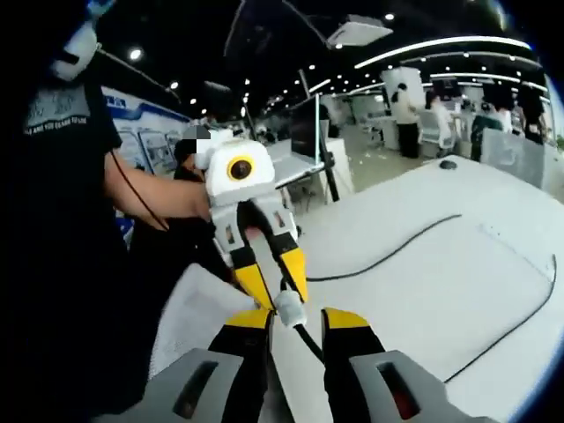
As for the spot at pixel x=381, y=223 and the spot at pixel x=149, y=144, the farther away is the spot at pixel x=149, y=144.
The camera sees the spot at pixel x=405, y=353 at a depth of 18.5 cm.
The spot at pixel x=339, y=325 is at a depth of 7.9 cm.
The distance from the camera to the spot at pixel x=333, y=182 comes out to 80.6 cm.
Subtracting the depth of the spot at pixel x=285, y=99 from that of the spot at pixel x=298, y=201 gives -186.1 cm.
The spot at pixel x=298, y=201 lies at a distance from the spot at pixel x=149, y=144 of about 227.4 cm.
